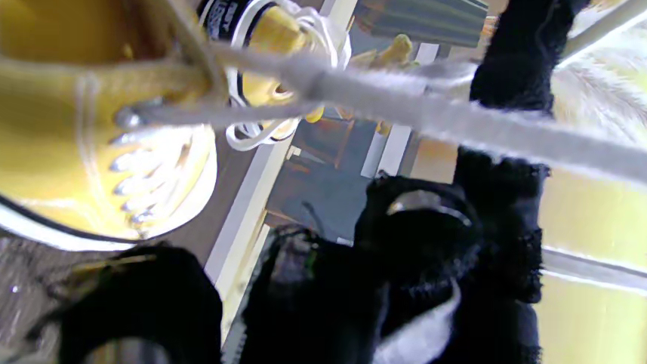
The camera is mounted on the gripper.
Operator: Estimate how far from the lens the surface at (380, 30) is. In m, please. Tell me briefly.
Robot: Maybe 0.586 m.
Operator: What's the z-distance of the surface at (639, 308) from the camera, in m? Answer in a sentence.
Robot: I'd say 0.499 m.
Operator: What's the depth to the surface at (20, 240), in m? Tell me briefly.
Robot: Somewhere near 0.170 m.
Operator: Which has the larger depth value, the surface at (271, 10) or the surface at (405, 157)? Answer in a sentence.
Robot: The surface at (405, 157) is deeper.
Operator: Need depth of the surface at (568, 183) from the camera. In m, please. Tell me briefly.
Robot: 0.531 m from the camera.
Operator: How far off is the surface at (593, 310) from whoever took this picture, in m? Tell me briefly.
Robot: About 0.499 m from the camera.
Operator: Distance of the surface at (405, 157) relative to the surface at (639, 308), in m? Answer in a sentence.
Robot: That's roughly 0.335 m.
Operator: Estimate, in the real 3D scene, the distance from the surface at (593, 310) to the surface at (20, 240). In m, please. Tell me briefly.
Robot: ~0.575 m
